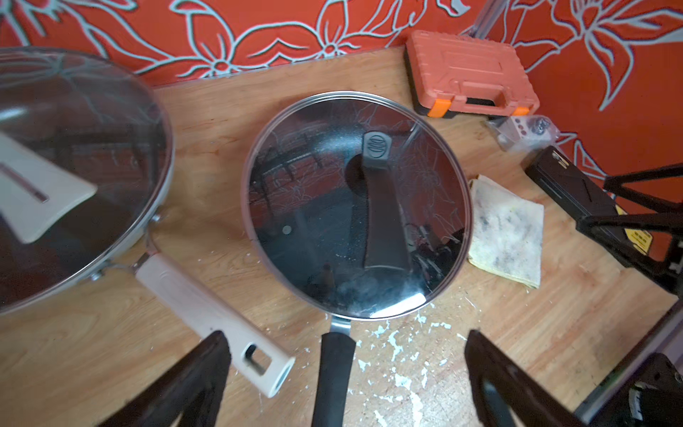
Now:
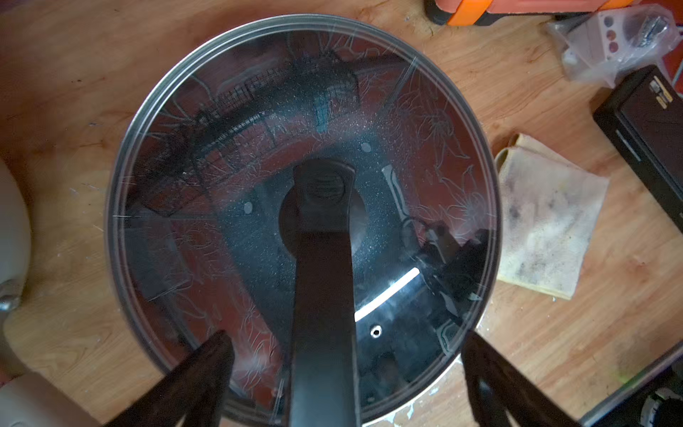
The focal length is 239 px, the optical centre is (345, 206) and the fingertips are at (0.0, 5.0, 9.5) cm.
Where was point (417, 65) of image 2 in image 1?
[420, 124]
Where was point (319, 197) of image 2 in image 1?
[373, 151]
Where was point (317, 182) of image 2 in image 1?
[372, 142]
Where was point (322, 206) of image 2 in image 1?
[374, 156]
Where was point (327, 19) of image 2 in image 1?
[367, 95]
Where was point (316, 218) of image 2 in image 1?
[371, 162]
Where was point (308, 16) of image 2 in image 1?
[358, 93]
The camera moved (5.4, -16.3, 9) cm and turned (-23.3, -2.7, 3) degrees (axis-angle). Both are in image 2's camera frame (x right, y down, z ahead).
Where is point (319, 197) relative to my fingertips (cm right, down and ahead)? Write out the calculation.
Match in image 1: (373, 151)
Lens distortion: small
With the camera's turn undone = (373, 151) rotated by (23.3, 2.7, -3) degrees = (385, 28)
Shift in y = 28 - 197 = -169 px
Pixels from centre = 28 - 206 = -178 px
Depth = (focal length * move down - pixels from centre * move ahead) / shift = (239 * (-16.3) - (-178) * 9) / (-169) = (-3895.7 - (-1602)) / (-169) = -2293.7 / (-169) = 13.6 cm
Right of the camera = (x - centre x) * depth / focal length = (319 - 345) * 13.6 / 239 = -1.5 cm
Down from the camera = (y - centre y) * depth / focal length = (197 - 206) * 13.6 / 239 = -0.5 cm
Offset = (right, down, depth) - fingertips = (-1.5, -0.5, 13.6) - (0.0, 5.0, 9.5) = (-1.5, -5.5, 4.1) cm
Between the fingers? no
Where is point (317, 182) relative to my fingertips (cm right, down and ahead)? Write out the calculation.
Match in image 1: (372, 142)
Lens distortion: small
With the camera's turn undone = (372, 142) rotated by (23.3, 2.7, -3) degrees = (384, 14)
Shift in y = 14 - 182 = -168 px
Pixels from centre = 14 - 206 = -192 px
Depth = (focal length * move down - pixels from centre * move ahead) / shift = (239 * (-16.3) - (-192) * 9) / (-168) = (-3895.7 - (-1728)) / (-168) = -2167.7 / (-168) = 12.9 cm
Right of the camera = (x - centre x) * depth / focal length = (317 - 345) * 12.9 / 239 = -1.5 cm
Down from the camera = (y - centre y) * depth / focal length = (182 - 206) * 12.9 / 239 = -1.3 cm
Offset = (right, down, depth) - fingertips = (-1.5, -1.3, 12.9) - (0.0, 5.0, 9.5) = (-1.5, -6.3, 3.4) cm
Between the fingers? no
